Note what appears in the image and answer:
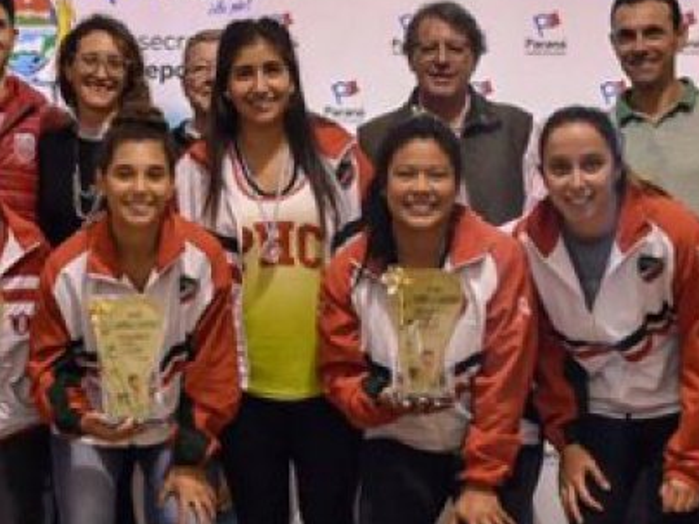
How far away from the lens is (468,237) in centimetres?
367

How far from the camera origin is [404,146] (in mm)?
3644

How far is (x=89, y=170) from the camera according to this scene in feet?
13.8

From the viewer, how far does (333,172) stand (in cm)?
390

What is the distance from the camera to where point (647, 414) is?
362cm

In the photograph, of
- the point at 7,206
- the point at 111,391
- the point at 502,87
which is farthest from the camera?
the point at 502,87

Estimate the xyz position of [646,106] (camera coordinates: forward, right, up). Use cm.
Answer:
(415, 72, 38)

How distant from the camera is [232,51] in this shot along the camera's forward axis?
3865 mm

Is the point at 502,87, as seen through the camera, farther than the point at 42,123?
Yes

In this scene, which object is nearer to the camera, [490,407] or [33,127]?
[490,407]

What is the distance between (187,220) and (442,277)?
66 centimetres

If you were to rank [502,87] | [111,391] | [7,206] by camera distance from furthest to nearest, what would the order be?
[502,87], [7,206], [111,391]

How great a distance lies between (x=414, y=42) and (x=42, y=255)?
1.11 metres

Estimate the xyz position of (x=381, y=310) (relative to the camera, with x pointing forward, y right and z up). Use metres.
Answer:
(3.62, 0.07, -0.10)

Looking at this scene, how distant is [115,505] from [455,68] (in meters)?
1.39

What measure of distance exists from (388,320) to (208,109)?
98cm

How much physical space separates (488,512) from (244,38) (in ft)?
3.97

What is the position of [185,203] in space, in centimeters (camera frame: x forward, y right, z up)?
(391, -38, 14)

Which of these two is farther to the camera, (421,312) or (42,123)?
(42,123)

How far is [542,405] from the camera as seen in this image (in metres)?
3.69

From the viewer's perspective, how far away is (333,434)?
148 inches

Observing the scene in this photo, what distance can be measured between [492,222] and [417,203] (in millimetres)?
742

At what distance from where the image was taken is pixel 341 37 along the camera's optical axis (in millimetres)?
5598
